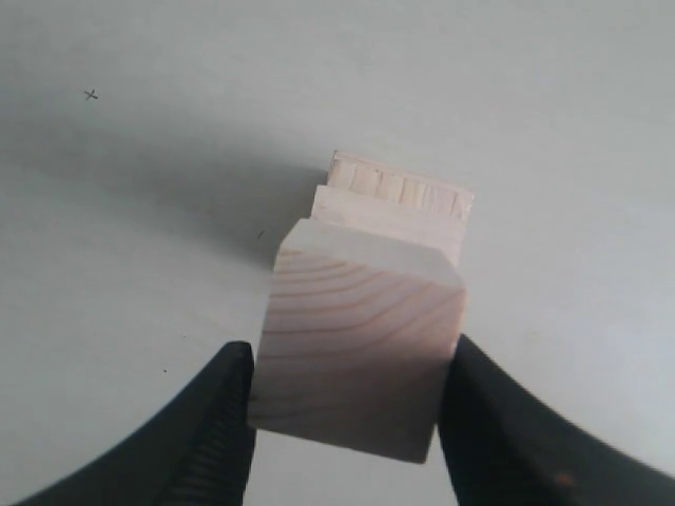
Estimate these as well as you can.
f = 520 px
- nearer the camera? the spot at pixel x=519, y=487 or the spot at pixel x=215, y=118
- the spot at pixel x=519, y=487
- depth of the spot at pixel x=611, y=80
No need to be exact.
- about 37 cm
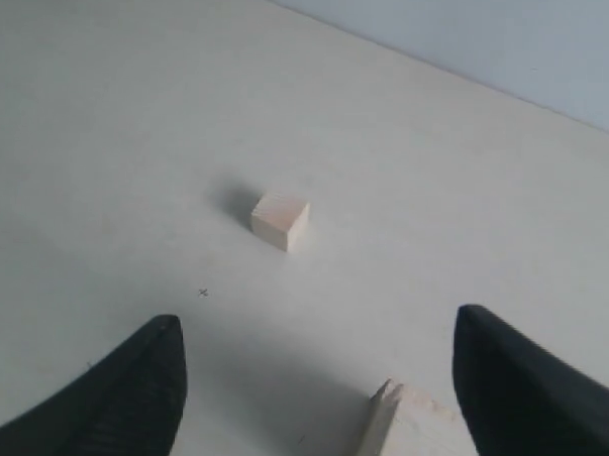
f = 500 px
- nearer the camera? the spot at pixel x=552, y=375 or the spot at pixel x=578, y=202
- the spot at pixel x=552, y=375
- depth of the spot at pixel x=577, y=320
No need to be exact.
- about 45 cm
